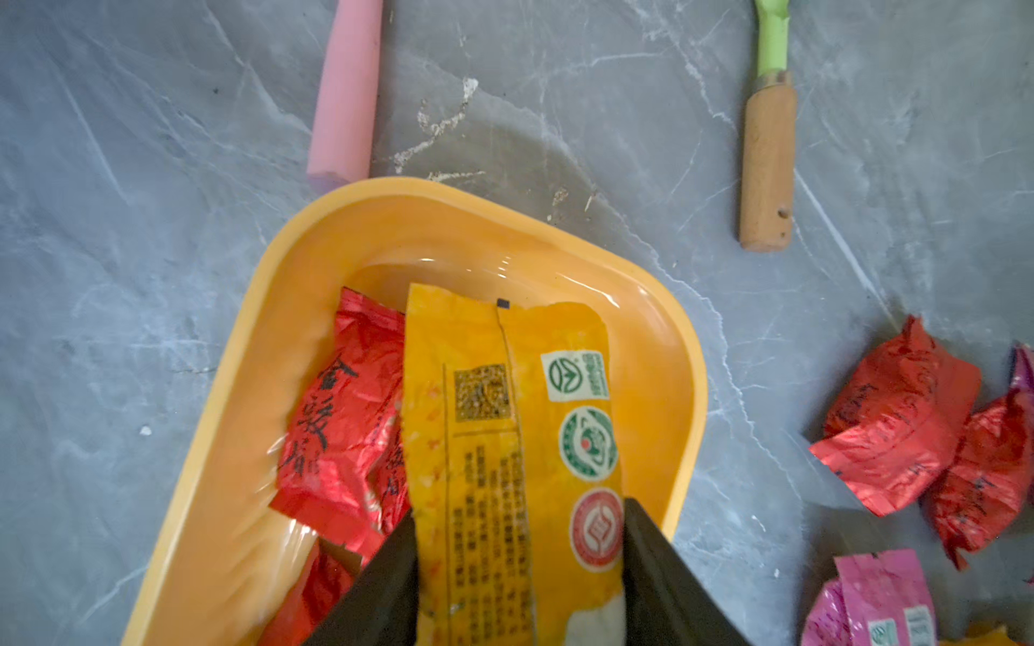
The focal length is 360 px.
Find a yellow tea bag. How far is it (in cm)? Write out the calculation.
Pixel: (508, 429)
Endpoints: (406, 466), (618, 463)
Span in pixels = √((618 - 406)² + (466 - 463)²) = 212 px
True span ≈ 4.4 cm
Distance = focal length × true span / span in pixels = 360 × 4.4 / 212 = 7.5 cm
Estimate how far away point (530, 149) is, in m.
0.193
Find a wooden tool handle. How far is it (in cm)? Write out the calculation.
Pixel: (766, 187)
Endpoints: (764, 251), (772, 72)
Span in pixels = √((772 - 764)² + (251 - 72)²) = 179 px
True span ≈ 9.2 cm
Distance = focal length × true span / span in pixels = 360 × 9.2 / 179 = 18.5 cm
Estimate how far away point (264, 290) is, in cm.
11.6
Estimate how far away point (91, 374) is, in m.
0.167
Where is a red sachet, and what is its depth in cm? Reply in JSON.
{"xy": [895, 418], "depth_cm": 19.1}
